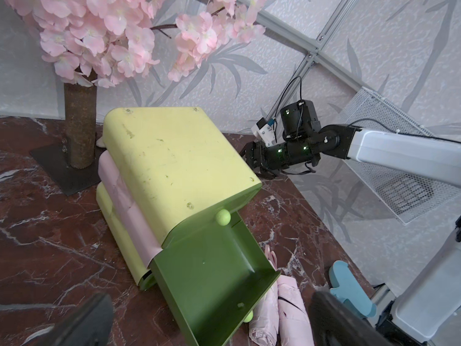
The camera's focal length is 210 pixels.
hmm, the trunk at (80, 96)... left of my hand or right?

The lateral correction needed for the trunk is to the left.

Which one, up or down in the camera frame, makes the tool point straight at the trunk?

In the wrist camera frame, the gripper points at the trunk by going up.

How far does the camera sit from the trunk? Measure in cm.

The trunk appears at a camera distance of 36.4cm.

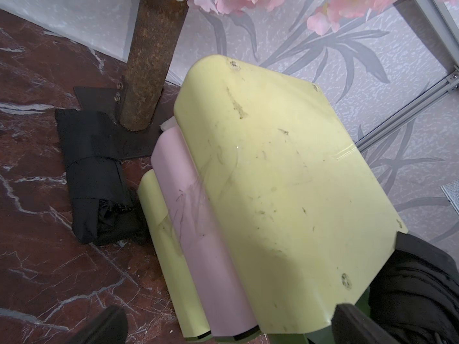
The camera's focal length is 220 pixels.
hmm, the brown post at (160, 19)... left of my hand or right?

The lateral correction needed for the brown post is to the left.

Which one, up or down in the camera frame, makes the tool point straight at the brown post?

In the wrist camera frame, the gripper points at the brown post by going up.

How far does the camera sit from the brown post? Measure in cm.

The brown post appears at a camera distance of 24.3cm.

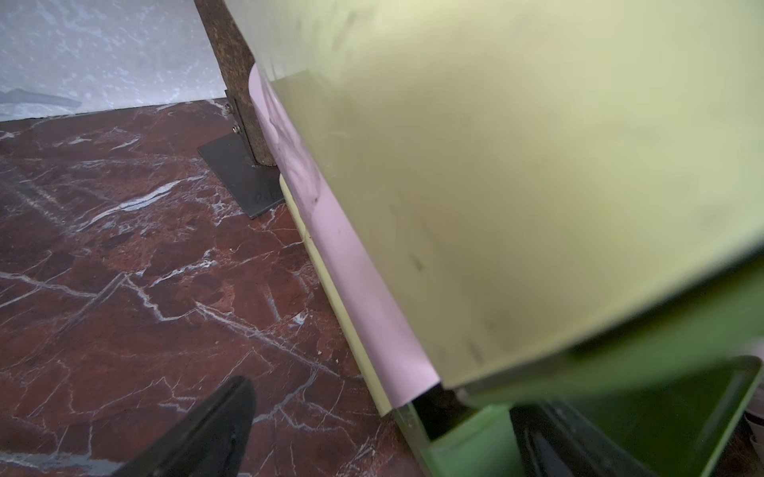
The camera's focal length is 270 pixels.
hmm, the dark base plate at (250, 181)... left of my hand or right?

The lateral correction needed for the dark base plate is to the left.

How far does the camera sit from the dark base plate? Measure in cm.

The dark base plate appears at a camera distance of 31.0cm.

